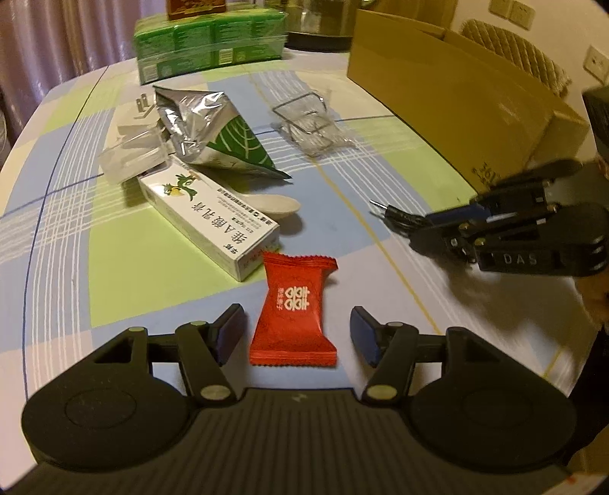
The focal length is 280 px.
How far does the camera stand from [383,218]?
228 mm

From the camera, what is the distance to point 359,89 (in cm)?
39.1

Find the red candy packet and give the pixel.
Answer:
(295, 308)

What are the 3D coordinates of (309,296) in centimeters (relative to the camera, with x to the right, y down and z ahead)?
(0.5, 2.9, 15.0)

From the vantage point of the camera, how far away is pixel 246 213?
0.182 metres

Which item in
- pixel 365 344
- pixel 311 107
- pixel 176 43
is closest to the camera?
pixel 365 344

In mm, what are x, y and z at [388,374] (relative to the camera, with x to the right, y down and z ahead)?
(24, 36, 68)

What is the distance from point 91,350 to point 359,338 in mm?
166

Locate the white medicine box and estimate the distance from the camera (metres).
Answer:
(208, 217), 0.178 metres

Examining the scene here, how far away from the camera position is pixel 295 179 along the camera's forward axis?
9.72 inches

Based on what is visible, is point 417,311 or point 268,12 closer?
point 417,311

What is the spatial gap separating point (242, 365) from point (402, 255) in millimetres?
139

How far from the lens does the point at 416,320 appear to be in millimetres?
174

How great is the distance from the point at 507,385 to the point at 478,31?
105.3 centimetres

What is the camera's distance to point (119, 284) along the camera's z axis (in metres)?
0.170

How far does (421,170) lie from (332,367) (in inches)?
8.84

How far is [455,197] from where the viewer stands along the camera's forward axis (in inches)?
10.08

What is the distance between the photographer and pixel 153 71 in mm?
354
